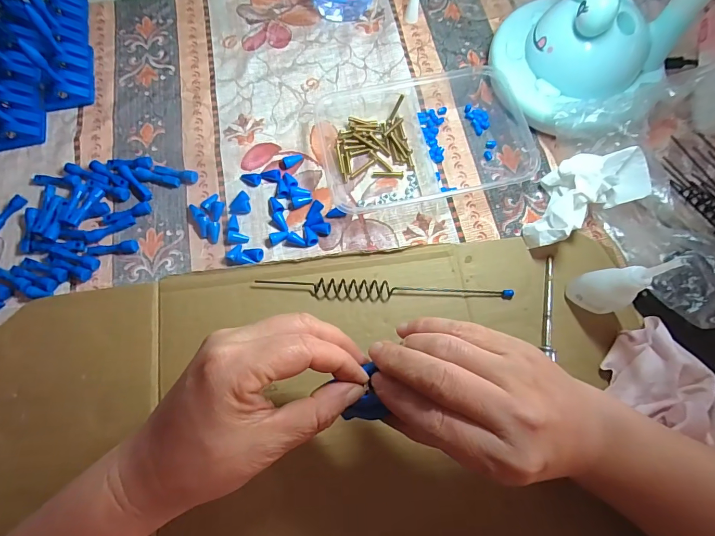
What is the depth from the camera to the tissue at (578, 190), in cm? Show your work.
Edge pixels: (521, 232), (647, 165)
Actual size across the view ≈ 11.3 cm
Apparent size = sqrt((647 - 521)^2 + (232 - 165)^2) = 143 px
Focal length ≈ 390 px
Distance from the camera = focal length * actual size / apparent size = 390 * 11.3 / 143 = 30.8 cm
